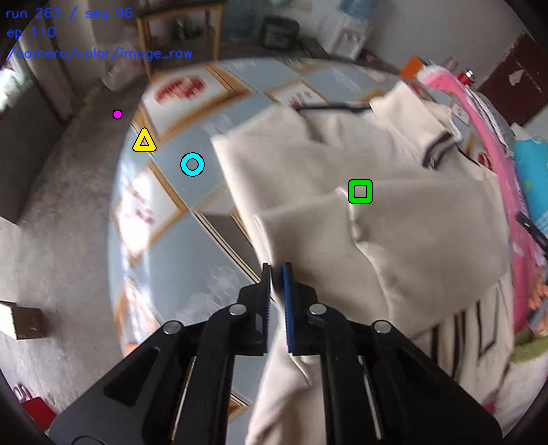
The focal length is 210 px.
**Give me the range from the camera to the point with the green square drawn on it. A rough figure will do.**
Around 15 cm.

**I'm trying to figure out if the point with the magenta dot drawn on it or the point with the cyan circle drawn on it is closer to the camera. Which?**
It looks like the point with the cyan circle drawn on it is nearer.

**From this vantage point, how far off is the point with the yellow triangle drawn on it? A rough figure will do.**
The point with the yellow triangle drawn on it sits about 17 cm away.

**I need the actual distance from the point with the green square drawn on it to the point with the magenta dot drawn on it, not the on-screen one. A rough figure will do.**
109 cm

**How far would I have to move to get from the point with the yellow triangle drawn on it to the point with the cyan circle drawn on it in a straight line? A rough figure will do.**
My estimate is 7 cm.

